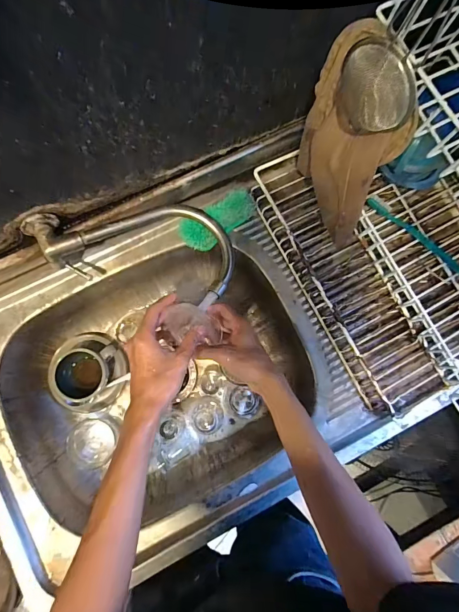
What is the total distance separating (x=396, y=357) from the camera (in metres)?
0.552

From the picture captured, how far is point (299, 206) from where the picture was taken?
58.3 centimetres

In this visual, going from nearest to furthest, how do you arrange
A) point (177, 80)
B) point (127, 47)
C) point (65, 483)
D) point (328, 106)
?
1. point (127, 47)
2. point (177, 80)
3. point (328, 106)
4. point (65, 483)

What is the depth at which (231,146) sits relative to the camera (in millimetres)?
515

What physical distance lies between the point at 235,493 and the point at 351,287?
0.369 metres

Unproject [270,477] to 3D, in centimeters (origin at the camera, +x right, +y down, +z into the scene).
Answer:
(6.3, 26.1, 52.7)

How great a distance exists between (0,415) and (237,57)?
1.915 ft

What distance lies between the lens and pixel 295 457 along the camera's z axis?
1.302 ft

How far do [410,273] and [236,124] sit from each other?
359 mm

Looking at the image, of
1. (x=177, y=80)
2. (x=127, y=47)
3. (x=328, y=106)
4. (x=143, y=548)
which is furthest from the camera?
(x=143, y=548)

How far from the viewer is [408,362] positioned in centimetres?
55.3

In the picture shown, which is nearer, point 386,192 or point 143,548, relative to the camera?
point 143,548

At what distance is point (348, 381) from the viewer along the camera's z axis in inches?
21.68

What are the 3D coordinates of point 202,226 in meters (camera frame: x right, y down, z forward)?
(-0.042, -0.124, 0.536)

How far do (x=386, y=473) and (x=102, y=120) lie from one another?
1.316 metres

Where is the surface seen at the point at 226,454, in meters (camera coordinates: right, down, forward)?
(-0.006, 0.266, 0.622)

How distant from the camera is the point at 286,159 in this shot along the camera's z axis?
0.581 m

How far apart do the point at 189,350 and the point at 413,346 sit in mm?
362

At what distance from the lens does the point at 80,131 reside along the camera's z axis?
1.160ft

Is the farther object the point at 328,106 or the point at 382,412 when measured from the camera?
the point at 382,412

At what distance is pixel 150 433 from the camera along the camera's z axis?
15.10 inches

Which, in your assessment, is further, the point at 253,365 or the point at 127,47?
the point at 253,365

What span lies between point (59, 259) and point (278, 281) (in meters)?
0.331
